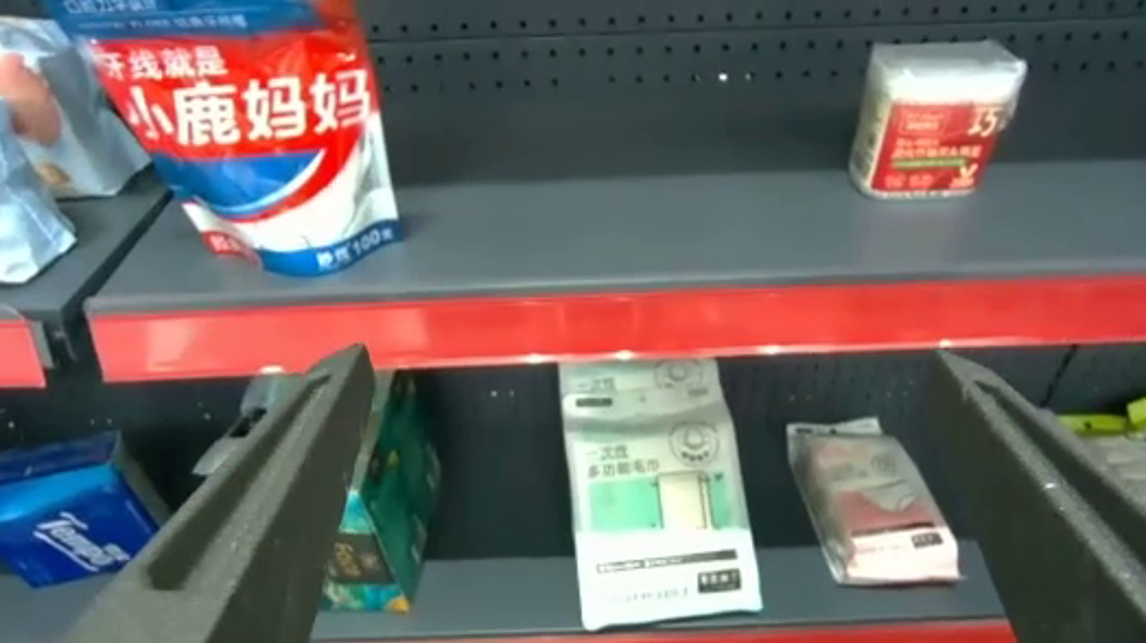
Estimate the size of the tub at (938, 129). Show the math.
Real size ≈ 9.7 cm
Opposite edges: (938, 42), (938, 195)
Size in pixels = 195 − 42 = 153 px
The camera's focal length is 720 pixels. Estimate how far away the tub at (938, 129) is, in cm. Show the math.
Distance = focal length × real size ÷ size in pixels = 720 × 9.7 ÷ 153 = 45.6 cm
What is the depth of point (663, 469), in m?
0.74
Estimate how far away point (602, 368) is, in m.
0.80
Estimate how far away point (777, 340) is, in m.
0.43
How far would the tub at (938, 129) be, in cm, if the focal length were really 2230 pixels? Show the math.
Distance = focal length × real size ÷ size in pixels = 2230 × 9.7 ÷ 153 = 141.4 cm
